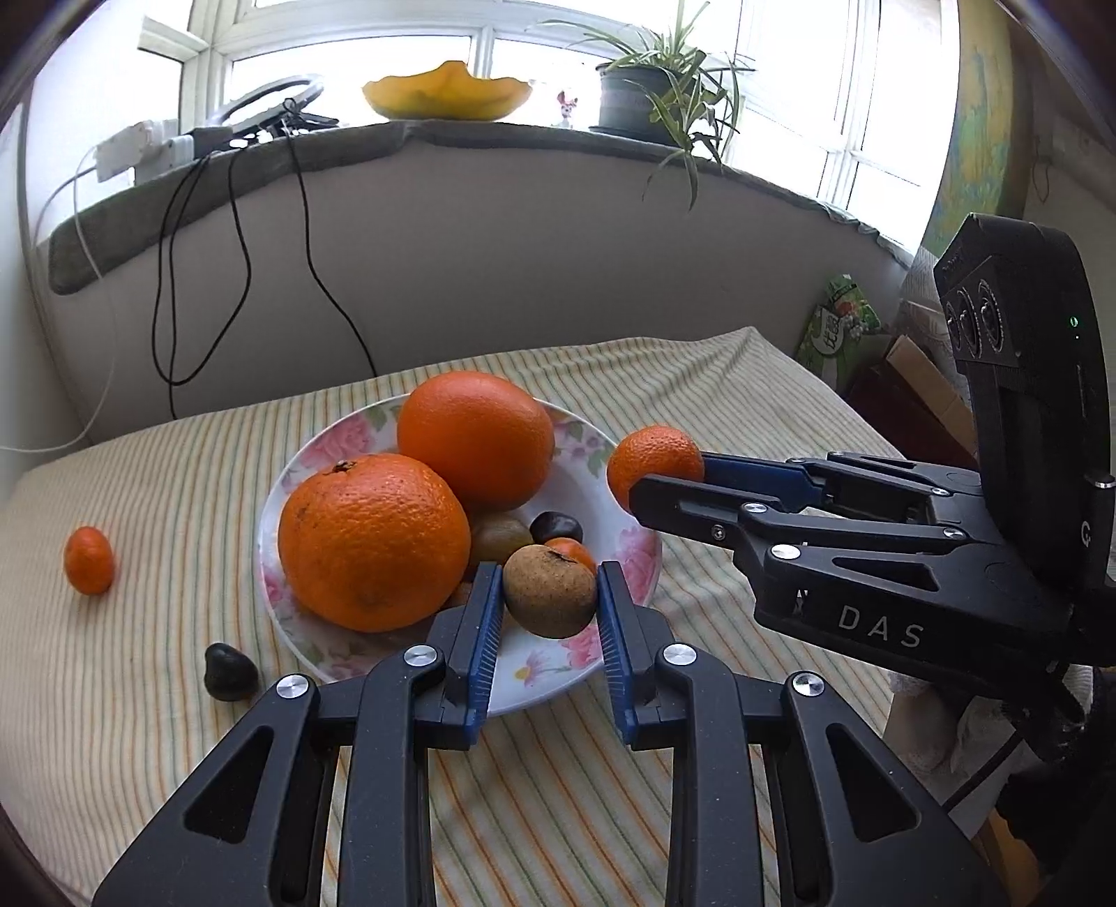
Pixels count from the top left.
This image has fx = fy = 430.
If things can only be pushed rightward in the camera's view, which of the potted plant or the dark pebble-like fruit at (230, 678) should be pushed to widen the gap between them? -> the potted plant
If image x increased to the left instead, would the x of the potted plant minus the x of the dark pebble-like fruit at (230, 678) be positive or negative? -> negative
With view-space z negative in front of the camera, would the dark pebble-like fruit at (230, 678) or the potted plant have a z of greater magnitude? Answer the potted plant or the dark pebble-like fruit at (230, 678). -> the potted plant
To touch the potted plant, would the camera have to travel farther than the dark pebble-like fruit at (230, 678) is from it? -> yes
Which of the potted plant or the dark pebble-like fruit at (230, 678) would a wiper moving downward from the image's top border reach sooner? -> the potted plant
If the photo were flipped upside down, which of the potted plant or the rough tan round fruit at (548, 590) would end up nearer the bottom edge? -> the potted plant
